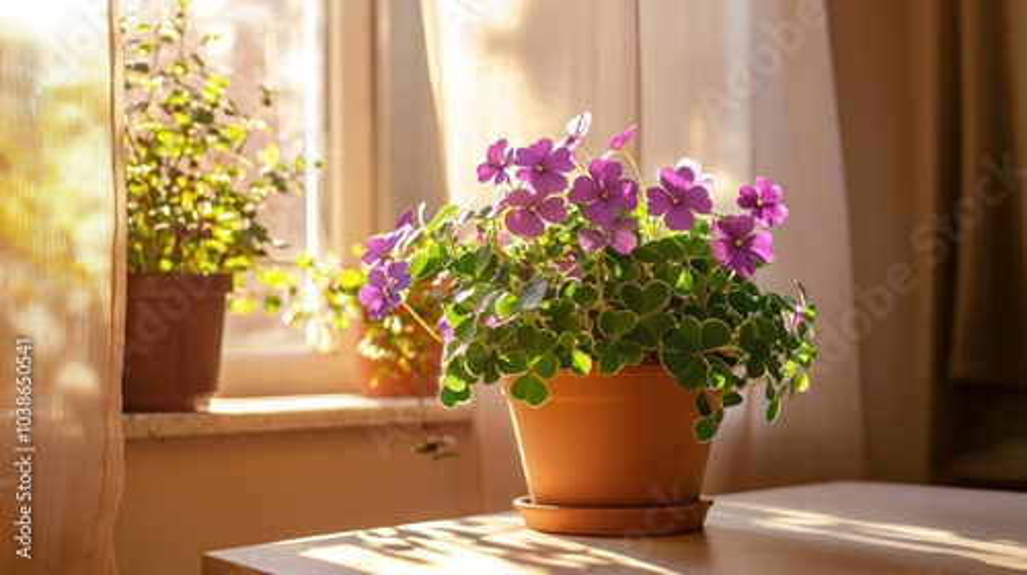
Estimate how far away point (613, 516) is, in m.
1.382
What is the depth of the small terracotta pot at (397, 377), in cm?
223.4
